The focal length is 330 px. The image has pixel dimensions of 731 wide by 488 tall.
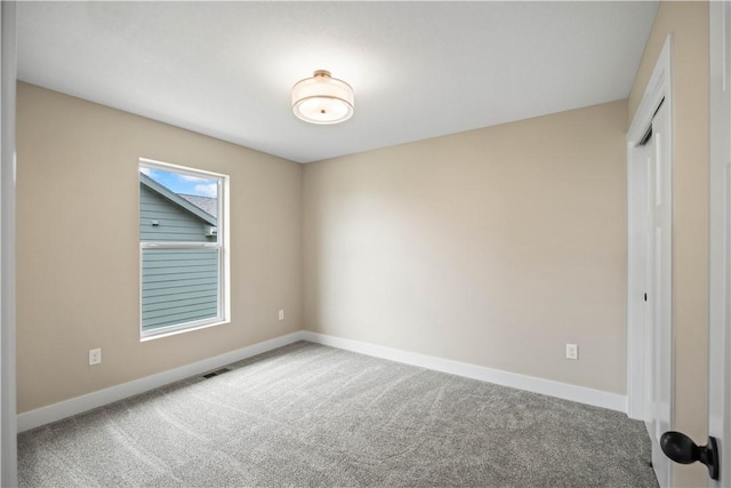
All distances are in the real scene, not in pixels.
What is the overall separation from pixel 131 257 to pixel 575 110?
4128 millimetres

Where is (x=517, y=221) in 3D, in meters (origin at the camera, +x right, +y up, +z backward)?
(1.45, 0.22, -3.14)

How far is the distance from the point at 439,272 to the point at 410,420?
1540 millimetres

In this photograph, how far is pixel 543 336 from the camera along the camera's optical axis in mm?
3021

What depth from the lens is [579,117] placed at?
2.87 metres

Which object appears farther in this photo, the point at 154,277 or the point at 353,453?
the point at 154,277

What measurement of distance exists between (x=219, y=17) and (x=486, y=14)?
140 centimetres

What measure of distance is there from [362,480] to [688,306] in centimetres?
181

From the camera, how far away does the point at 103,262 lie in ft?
9.14

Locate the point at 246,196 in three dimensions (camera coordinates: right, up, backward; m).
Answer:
(-1.43, 0.57, -3.96)

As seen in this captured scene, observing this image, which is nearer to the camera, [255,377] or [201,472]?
[201,472]

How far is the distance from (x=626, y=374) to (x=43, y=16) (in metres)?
4.48

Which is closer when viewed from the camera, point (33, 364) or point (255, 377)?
point (33, 364)

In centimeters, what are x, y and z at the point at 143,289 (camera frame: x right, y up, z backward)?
(-209, -43, -312)

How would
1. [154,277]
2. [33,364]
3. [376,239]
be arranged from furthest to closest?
[376,239], [154,277], [33,364]

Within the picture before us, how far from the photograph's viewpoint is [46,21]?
1760 millimetres

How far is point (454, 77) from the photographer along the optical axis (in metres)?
2.36

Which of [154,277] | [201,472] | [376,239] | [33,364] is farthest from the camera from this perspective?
[376,239]

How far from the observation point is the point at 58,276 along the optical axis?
2.54 m

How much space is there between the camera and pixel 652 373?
2014mm

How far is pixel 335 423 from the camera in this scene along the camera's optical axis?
251cm

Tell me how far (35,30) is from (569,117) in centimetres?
377

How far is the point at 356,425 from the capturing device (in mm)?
2482
